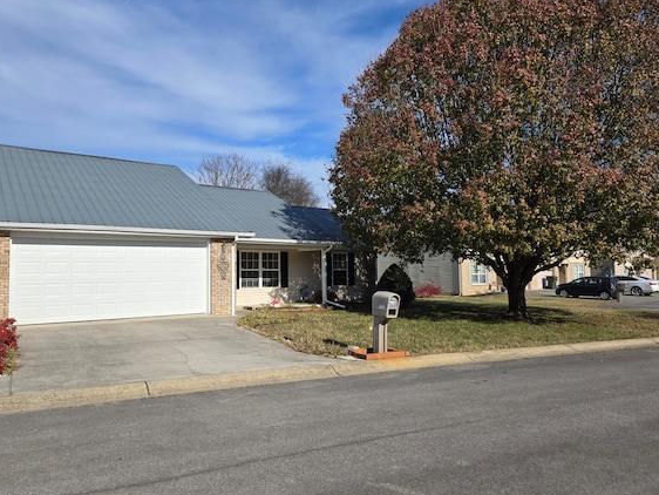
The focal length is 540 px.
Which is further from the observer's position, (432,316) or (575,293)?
(575,293)

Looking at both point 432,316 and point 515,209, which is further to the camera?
point 432,316

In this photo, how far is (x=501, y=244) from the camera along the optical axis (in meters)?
13.7

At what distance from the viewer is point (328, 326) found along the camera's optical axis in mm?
14161

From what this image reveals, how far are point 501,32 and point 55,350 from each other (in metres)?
13.2

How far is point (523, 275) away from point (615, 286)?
17.4 metres

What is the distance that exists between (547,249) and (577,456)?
1068 centimetres

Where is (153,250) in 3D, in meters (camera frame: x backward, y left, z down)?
(-15.80, 5.21, 0.09)

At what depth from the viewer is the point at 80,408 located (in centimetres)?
663

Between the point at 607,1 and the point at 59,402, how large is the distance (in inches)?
623

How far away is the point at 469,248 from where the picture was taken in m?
15.2

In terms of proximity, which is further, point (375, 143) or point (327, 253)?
point (327, 253)

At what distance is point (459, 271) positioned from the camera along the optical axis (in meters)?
34.7

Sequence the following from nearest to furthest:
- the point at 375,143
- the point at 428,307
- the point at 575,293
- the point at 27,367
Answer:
the point at 27,367 < the point at 375,143 < the point at 428,307 < the point at 575,293

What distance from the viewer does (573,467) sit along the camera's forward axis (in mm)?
4642

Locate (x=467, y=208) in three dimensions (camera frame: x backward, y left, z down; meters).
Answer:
(-13.67, -3.49, -0.99)

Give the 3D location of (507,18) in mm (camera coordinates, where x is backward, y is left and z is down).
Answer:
(-14180, -4657, -6010)

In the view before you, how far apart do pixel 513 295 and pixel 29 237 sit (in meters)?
14.2

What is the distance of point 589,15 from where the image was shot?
1384 centimetres

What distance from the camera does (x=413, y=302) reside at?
77.3 feet

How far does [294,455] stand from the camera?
4882 millimetres

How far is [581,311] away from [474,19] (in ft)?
41.9

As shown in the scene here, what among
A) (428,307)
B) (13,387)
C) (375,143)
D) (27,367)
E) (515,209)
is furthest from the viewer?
(428,307)
